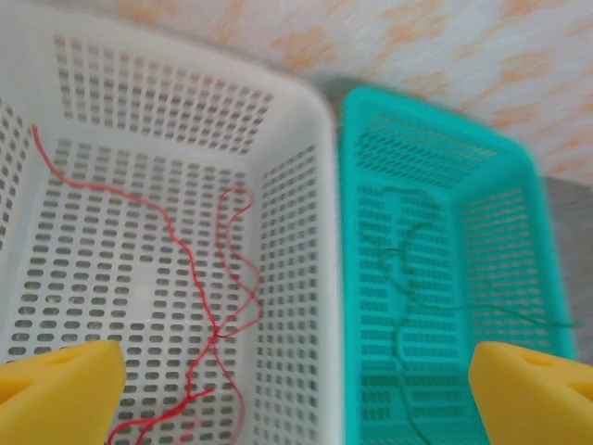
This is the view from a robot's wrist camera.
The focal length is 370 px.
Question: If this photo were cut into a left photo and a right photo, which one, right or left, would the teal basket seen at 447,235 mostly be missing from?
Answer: Left.

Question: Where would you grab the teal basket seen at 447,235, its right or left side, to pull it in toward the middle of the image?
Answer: Left.

